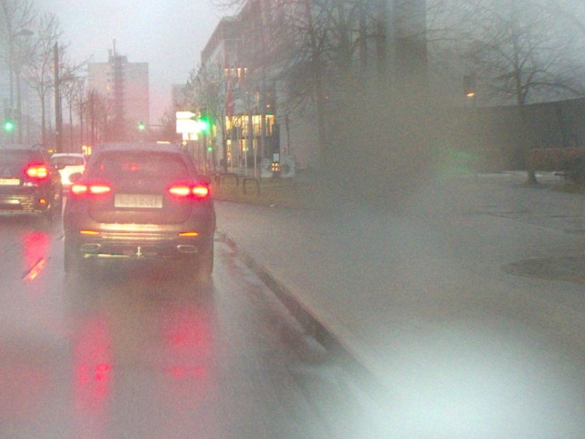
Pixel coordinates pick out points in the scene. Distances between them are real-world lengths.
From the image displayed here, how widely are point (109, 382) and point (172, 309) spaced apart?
1.07 m

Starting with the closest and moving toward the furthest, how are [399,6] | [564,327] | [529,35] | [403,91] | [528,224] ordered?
1. [564,327]
2. [528,224]
3. [403,91]
4. [399,6]
5. [529,35]

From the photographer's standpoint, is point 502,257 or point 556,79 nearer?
point 502,257

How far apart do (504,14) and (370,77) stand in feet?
13.4

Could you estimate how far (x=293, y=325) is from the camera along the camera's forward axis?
12767 mm

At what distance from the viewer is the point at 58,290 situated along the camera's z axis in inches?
486

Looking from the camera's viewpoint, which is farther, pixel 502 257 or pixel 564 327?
pixel 502 257

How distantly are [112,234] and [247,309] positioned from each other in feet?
5.77

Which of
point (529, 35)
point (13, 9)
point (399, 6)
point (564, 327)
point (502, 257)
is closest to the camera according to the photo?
point (564, 327)

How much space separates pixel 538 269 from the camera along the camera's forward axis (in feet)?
44.0

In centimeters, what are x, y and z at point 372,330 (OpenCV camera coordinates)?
(66, 88, 943)

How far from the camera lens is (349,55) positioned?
104 ft

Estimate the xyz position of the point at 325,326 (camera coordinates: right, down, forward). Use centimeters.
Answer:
(28, 88, 970)

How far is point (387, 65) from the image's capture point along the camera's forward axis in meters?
28.8

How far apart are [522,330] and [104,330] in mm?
5097

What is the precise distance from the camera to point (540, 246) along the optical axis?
16.3 meters

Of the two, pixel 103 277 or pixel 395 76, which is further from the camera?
pixel 395 76

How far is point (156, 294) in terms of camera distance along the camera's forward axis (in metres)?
12.6

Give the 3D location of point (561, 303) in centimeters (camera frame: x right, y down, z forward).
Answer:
(251, 74, 1078)

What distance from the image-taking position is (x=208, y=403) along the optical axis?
12665mm

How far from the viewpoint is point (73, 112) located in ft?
40.9

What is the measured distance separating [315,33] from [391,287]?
66.6ft

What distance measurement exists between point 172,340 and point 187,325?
0.79ft
